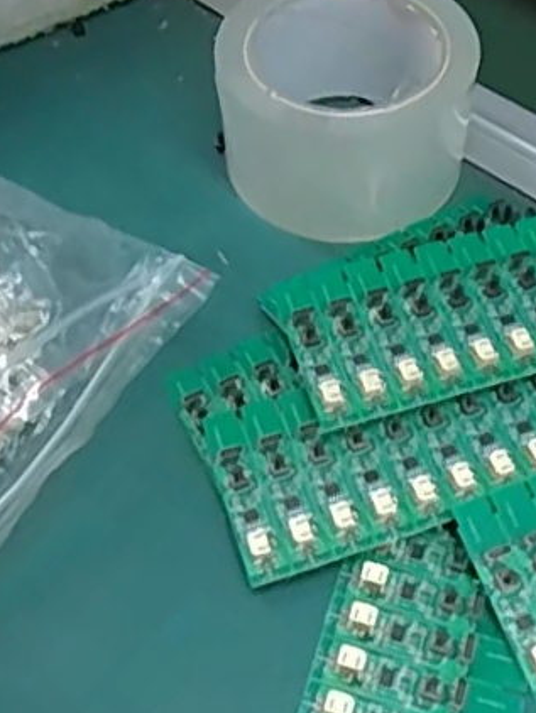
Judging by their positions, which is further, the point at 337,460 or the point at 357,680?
the point at 337,460

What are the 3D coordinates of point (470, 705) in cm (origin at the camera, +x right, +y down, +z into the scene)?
(6.0, 10.3, 28.3)

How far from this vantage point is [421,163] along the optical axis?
1.259 feet

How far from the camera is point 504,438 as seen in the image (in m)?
0.322

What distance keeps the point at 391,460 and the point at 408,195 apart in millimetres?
126

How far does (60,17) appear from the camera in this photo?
1.599 ft

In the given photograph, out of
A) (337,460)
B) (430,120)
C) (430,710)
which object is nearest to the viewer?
(430,710)

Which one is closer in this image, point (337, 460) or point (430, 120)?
point (337, 460)

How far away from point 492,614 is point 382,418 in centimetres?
7.2

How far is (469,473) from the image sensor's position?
31.3 cm

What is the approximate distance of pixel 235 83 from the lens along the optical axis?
381 millimetres

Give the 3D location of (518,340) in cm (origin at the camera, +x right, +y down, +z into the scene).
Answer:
(8.8, -0.6, 32.9)

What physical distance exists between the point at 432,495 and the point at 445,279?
8.3 centimetres

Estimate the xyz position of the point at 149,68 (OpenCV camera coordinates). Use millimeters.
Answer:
(-59, -144, 468)

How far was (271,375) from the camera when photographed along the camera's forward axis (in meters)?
0.349

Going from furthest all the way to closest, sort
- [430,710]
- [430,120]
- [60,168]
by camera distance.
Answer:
[60,168] > [430,120] > [430,710]

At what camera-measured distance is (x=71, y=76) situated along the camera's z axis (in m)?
0.478

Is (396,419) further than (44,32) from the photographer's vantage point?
No

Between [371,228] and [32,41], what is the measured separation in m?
0.217

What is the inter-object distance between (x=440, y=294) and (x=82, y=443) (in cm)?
13.7

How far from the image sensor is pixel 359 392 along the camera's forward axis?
322 millimetres

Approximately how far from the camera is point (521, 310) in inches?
13.42

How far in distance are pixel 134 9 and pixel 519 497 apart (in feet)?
1.107
